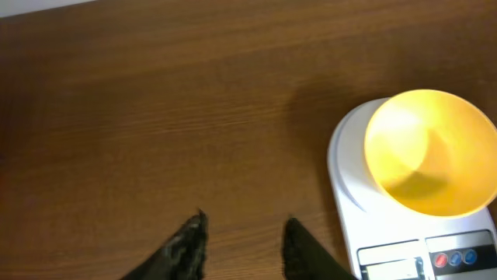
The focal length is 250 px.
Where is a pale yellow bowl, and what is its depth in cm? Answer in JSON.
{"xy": [430, 141], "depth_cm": 27.0}
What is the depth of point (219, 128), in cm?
34.0
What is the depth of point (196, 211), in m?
0.315
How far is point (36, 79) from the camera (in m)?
0.384
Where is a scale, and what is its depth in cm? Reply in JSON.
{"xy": [409, 245], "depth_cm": 26.6}
